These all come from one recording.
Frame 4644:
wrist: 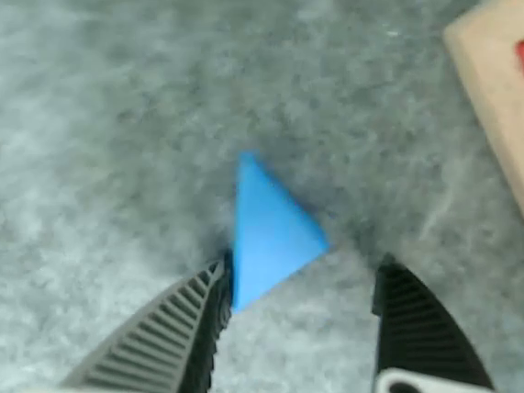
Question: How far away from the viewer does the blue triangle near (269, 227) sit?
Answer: ~0.112 m.

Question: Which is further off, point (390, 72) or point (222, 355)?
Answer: Point (222, 355).

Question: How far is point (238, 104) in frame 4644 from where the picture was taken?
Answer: ~0.104 m.

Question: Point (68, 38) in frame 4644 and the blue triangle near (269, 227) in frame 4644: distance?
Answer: ~0.066 m.

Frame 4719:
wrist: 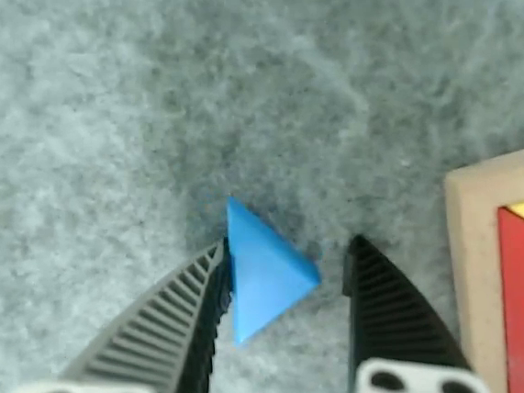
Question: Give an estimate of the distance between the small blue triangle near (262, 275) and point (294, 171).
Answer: ~0.030 m.

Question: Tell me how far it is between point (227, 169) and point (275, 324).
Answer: ~0.055 m.

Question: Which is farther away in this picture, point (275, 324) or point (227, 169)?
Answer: Point (275, 324).

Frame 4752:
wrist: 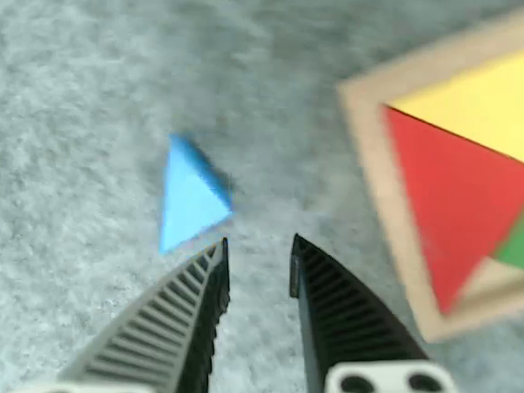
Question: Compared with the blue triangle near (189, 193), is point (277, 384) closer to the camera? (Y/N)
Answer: N.

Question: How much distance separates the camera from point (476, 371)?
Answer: ~0.199 m.

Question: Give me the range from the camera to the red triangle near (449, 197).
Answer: ~0.148 m.

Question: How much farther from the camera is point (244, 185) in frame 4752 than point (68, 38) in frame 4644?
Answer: 0.061 m.

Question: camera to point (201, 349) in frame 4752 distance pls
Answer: ~0.095 m.

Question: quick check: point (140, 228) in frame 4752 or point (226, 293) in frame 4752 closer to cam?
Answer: Point (226, 293) in frame 4752.

